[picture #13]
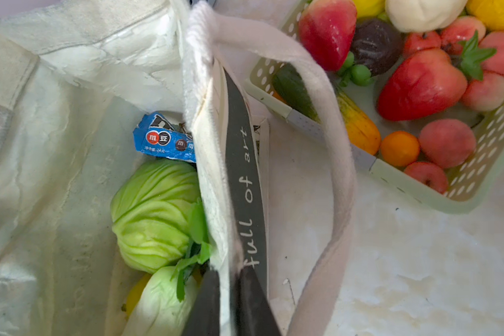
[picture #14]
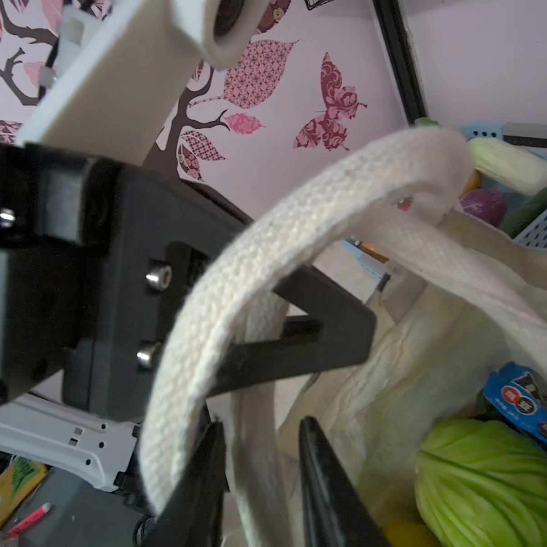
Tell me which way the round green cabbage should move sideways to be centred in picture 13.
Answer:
right
